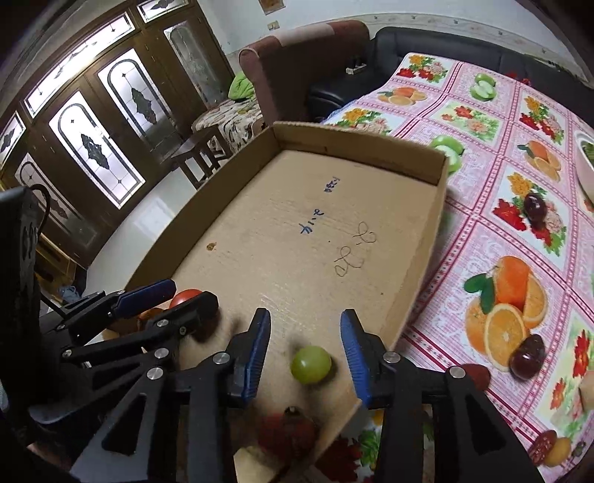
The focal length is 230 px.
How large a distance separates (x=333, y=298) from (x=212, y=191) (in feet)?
0.538

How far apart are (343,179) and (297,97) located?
46.98 inches

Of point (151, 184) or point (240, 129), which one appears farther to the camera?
point (151, 184)

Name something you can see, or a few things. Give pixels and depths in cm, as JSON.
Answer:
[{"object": "tablecloth", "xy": [482, 156], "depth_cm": 18.5}]

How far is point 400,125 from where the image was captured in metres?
0.246

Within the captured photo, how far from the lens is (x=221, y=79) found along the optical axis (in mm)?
2249

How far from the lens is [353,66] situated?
3.458 ft

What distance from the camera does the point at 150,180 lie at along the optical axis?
2323mm

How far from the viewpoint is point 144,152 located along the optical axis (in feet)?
6.815

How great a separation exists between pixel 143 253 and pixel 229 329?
207.1 centimetres

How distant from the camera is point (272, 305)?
0.161 meters

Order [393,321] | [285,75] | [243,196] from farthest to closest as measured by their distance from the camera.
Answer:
[285,75]
[243,196]
[393,321]

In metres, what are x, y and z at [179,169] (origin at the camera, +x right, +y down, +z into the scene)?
(-1.525, -1.059, 2.389)

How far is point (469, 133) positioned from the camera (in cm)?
20.8

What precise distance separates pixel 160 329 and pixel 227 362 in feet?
0.157

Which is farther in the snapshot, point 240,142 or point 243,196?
point 240,142

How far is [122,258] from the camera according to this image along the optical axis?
1.810 m

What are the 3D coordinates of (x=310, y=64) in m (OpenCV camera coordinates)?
(0.040, -1.082, 0.960)
